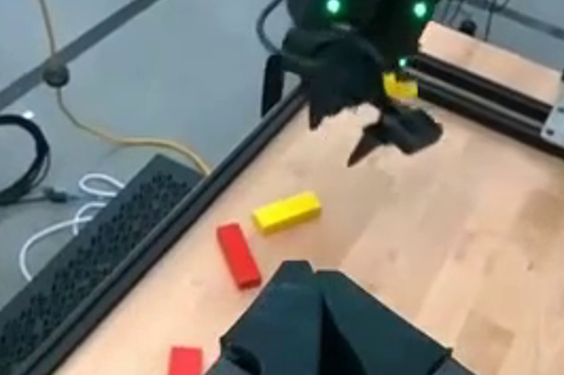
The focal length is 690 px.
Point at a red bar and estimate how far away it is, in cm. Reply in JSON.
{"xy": [185, 359], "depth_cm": 64.2}
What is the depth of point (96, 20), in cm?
251.5
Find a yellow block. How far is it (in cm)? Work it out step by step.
Location: (293, 210)
Edge pixels: (255, 223), (319, 200)
Span in the image = sqrt((319 - 255)^2 + (223 - 200)^2) = 68 px
Actual span ≈ 8.0 cm
Depth = focal length * actual span / span in the image = 690 * 8.0 / 68 = 81.2 cm
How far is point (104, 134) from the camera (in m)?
2.092
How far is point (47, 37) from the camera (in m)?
2.407
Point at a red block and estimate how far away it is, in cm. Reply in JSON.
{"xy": [236, 253], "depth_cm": 73.0}
